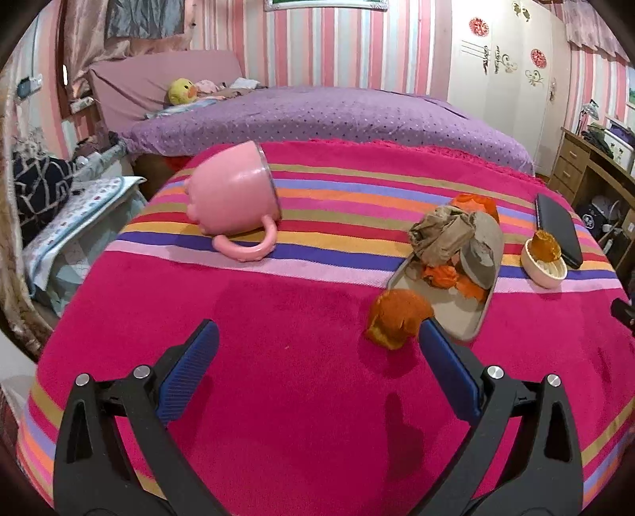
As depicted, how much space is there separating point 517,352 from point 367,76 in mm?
2865

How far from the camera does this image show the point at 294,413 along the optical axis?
10.7cm

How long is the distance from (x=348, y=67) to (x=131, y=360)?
2.92m

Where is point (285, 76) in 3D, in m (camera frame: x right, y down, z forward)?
(-0.365, -2.009, 2.249)

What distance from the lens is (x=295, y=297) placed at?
164 millimetres

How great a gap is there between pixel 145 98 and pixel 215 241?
170.9 cm

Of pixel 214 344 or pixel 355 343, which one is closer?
pixel 214 344

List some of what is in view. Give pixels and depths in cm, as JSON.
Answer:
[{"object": "striped pink blanket", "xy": [302, 397], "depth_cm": 11.4}, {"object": "metal tray", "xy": [460, 322], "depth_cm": 14.3}, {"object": "cardboard tube", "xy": [482, 254], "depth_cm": 15.4}, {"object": "orange peel", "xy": [397, 322], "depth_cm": 12.3}, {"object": "pink mug", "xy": [234, 203], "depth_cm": 17.8}]

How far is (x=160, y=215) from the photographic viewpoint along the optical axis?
0.24 meters

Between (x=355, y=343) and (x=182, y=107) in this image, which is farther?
(x=182, y=107)

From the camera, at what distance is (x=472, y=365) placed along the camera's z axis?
0.07 metres

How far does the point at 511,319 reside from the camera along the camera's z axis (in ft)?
0.46

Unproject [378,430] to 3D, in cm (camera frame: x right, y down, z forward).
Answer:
(3.1, 9.1, 9.9)

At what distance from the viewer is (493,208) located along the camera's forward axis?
21.3 centimetres

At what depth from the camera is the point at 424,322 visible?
0.10 meters

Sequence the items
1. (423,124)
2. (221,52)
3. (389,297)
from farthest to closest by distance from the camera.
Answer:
1. (221,52)
2. (423,124)
3. (389,297)

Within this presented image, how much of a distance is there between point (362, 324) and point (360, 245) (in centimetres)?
7.5

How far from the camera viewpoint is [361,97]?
1.27 m
